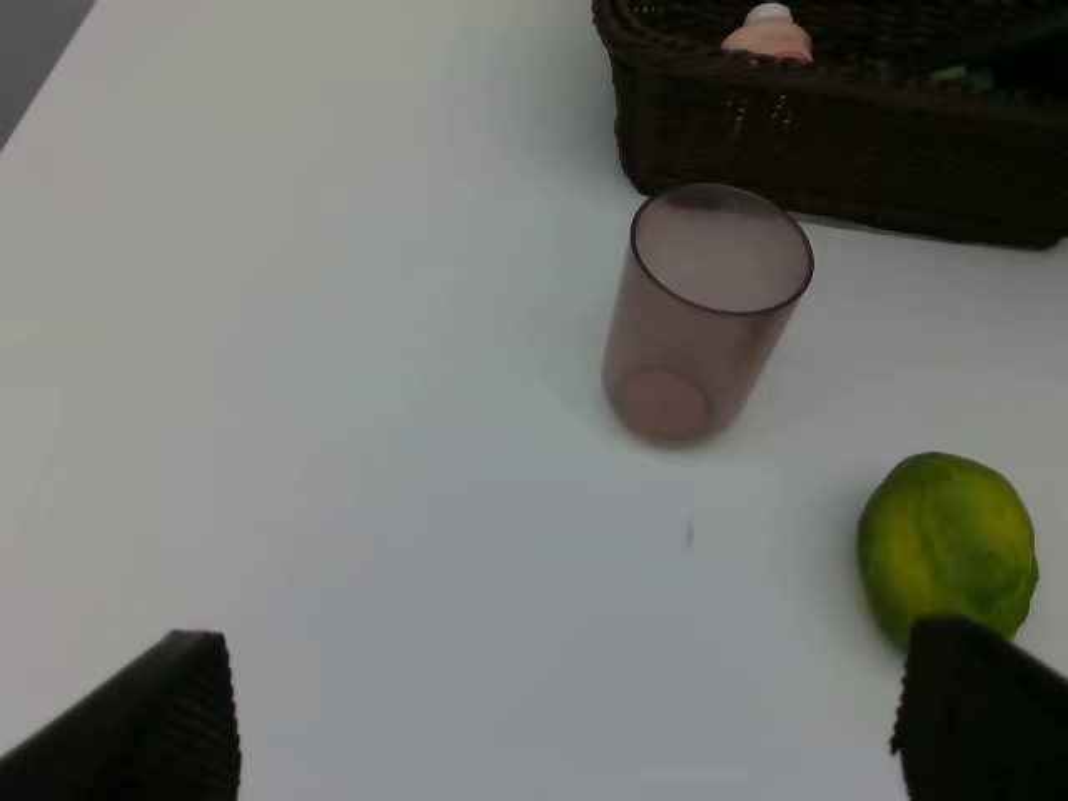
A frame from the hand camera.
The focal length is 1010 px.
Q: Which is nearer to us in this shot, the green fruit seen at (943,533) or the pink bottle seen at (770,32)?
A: The green fruit
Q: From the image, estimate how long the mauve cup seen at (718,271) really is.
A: 0.105 m
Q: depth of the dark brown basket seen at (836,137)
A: 0.474 m
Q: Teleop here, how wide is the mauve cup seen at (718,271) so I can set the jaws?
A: 0.061 m
